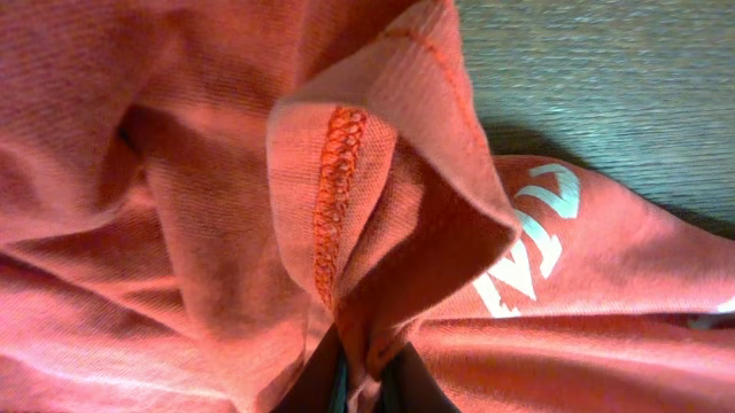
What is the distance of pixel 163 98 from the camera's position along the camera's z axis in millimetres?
81

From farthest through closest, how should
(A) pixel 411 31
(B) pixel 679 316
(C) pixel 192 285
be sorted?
(B) pixel 679 316
(C) pixel 192 285
(A) pixel 411 31

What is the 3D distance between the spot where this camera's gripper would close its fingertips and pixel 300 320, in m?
0.023

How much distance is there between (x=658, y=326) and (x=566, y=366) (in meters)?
0.034

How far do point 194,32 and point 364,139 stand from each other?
0.138 feet

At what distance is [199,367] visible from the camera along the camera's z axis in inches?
4.42

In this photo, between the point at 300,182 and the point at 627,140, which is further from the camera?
the point at 627,140

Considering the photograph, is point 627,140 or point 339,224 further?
point 627,140

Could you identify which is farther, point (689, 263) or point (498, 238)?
point (689, 263)

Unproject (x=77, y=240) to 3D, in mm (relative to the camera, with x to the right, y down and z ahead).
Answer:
(-72, 8, 91)

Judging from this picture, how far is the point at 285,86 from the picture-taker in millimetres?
85

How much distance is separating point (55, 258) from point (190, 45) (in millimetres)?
62

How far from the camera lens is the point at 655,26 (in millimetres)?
96

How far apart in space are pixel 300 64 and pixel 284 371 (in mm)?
90

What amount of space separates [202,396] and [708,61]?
0.184 metres

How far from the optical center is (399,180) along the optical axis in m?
0.089

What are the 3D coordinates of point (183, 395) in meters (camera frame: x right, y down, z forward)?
(-0.062, 0.063, 0.124)

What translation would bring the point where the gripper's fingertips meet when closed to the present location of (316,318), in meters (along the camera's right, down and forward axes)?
(-0.014, -0.001, 0.014)

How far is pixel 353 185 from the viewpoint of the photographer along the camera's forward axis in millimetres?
84

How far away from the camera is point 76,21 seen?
0.233ft

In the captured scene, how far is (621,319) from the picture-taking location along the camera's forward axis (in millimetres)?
125

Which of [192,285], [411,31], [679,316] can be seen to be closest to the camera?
[411,31]

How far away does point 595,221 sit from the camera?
0.106 metres

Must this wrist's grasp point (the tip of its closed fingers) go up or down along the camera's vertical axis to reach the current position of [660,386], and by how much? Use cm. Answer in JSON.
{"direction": "down", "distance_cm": 3.5}

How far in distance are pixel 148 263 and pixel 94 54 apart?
51 mm

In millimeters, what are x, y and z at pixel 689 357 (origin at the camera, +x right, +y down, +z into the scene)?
(115, 54, 132)

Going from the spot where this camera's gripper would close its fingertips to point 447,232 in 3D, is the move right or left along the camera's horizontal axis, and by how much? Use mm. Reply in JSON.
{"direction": "right", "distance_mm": 20}
